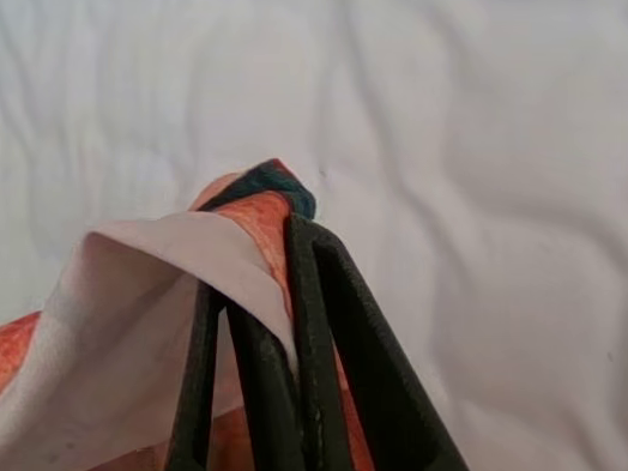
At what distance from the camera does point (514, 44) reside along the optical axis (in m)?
0.238

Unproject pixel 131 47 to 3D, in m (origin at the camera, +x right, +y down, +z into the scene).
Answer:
(-0.082, -0.084, 0.339)

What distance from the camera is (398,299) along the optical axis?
250mm

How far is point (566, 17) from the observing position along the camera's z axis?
0.229m

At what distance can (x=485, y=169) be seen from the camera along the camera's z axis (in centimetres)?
24.1

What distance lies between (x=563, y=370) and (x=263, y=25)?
164mm

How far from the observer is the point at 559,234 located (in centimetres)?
22.8

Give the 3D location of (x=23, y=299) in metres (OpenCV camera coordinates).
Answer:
(-0.153, 0.033, 0.388)

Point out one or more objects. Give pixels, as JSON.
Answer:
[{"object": "cloth", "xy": [119, 339]}]

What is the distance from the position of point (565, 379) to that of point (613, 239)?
0.134 ft

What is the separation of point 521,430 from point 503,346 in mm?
25

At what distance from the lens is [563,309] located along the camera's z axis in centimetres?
22.5

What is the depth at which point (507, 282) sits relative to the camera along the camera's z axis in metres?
0.233

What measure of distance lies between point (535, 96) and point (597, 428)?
9.5 cm

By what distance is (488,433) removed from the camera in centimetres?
23.4
